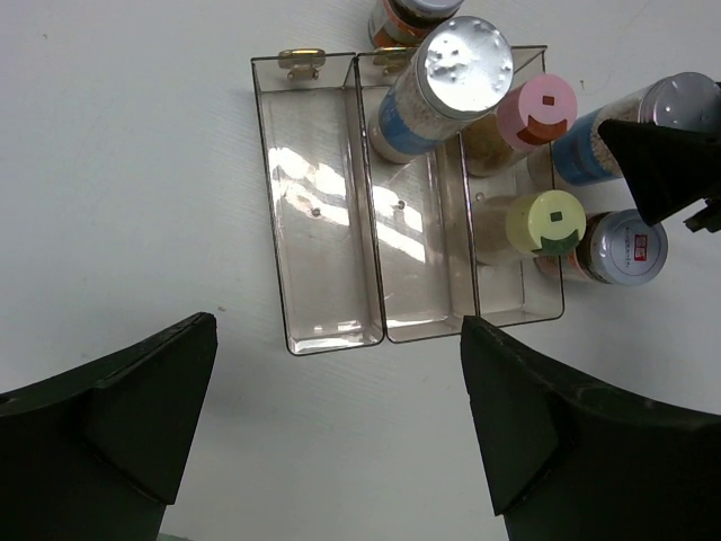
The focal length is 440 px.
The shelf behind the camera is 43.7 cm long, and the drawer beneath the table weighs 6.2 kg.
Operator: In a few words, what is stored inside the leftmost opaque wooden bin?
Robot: Nothing; the bin is transparent plastic
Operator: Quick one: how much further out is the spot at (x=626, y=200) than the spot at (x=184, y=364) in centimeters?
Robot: approximately 32.4 cm
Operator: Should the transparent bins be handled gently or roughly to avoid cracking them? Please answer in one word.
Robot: Gently
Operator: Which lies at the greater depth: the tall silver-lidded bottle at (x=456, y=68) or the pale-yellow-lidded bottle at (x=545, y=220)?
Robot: the pale-yellow-lidded bottle
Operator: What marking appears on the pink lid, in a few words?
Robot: A simple smiling face design
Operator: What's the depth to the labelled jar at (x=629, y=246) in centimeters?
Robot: approximately 34.4 cm
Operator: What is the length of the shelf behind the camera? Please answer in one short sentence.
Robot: The shelf behind the camera is 43.7 cm long.
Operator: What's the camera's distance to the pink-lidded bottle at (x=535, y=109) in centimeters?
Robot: approximately 31.1 cm
